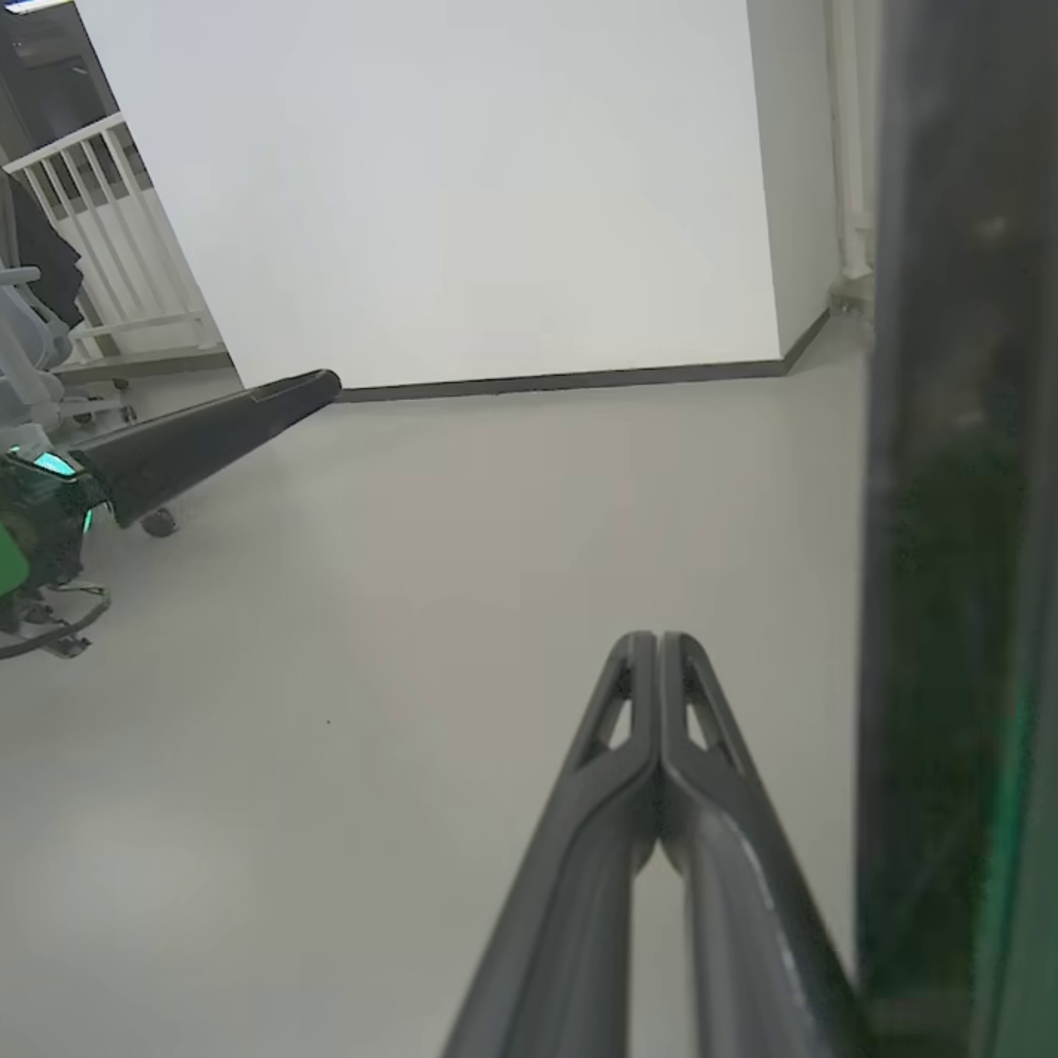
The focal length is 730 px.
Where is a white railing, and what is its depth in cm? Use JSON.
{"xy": [143, 306], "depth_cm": 259.0}
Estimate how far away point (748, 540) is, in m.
0.990
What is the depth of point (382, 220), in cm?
158.5
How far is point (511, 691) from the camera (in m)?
0.798
